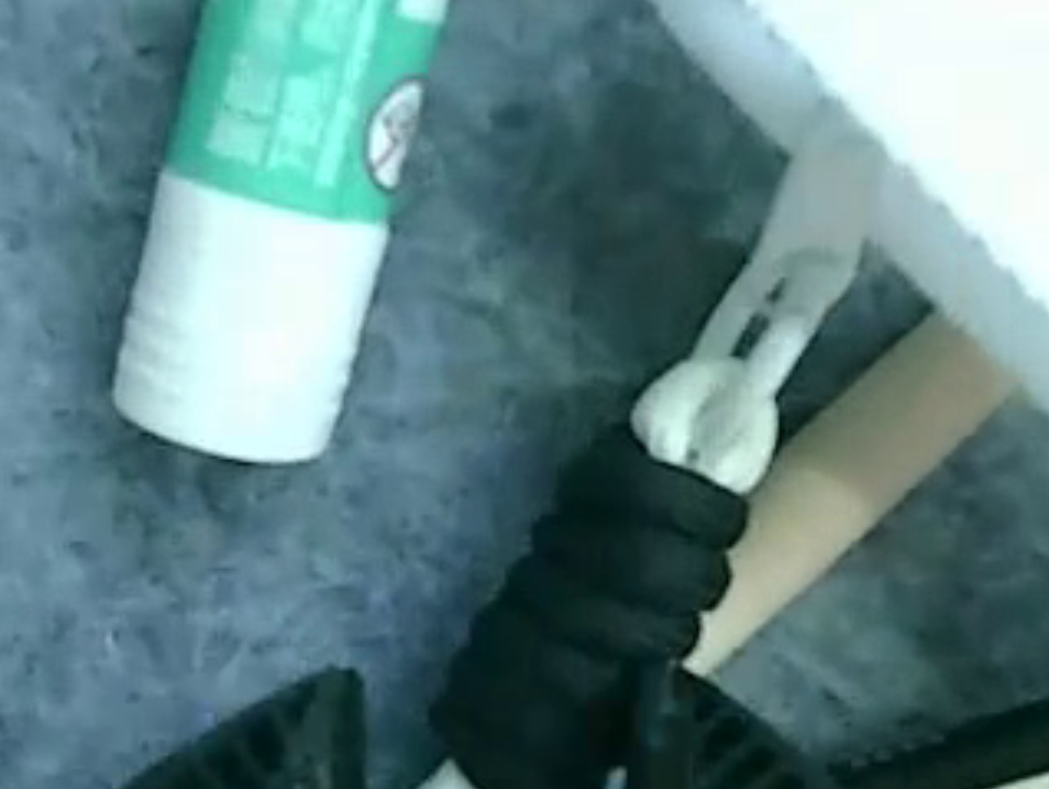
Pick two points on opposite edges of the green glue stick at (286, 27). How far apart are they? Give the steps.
True size ≈ 1.8 cm
Edges: (207, 8), (428, 62)
Apparent size = √((428 - 207)² + (62 - 8)²) = 228 px
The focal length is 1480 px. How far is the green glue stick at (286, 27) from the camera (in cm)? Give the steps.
Distance from the camera = focal length · true size / apparent size = 1480 · 1.8 / 228 = 11.7 cm
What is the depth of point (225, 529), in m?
0.146
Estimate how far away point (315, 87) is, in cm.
11.8
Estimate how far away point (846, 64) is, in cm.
9.6
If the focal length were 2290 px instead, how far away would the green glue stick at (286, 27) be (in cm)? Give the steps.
Distance from the camera = focal length · true size / apparent size = 2290 · 1.8 / 228 = 18.1 cm
